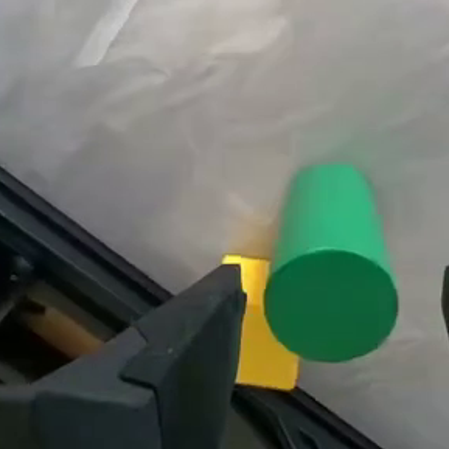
Is the green cylinder @ x=331, y=302 or the yellow block @ x=269, y=364 the nearer one?
Answer: the green cylinder
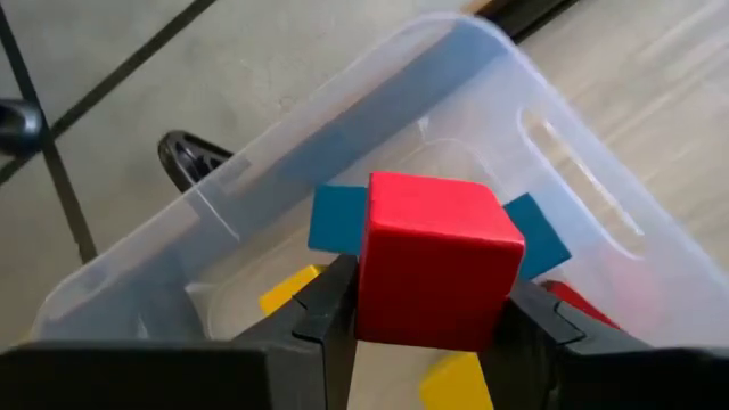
Is the red block @ x=444, y=239 or the yellow block @ x=277, y=292 the nearer one?
Answer: the red block
